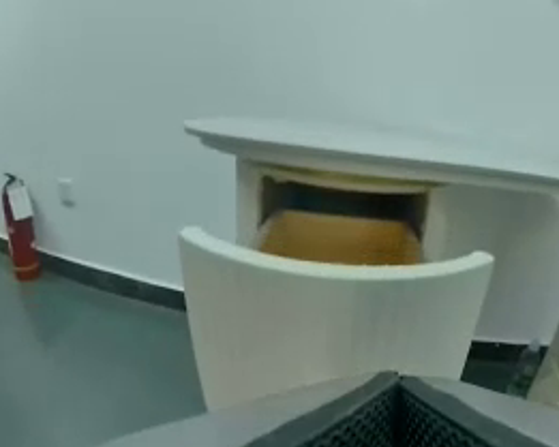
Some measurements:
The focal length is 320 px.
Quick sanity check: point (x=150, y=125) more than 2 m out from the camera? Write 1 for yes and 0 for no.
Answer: 0
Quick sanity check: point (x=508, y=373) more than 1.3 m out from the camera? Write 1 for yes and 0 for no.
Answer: 0
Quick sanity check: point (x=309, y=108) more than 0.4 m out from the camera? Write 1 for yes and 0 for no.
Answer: 1
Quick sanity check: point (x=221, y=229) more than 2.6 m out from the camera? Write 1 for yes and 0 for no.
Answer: 0
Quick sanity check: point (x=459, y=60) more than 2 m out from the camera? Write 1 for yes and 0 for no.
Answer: 0
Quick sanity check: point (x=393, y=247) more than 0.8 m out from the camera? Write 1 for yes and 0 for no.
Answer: 0
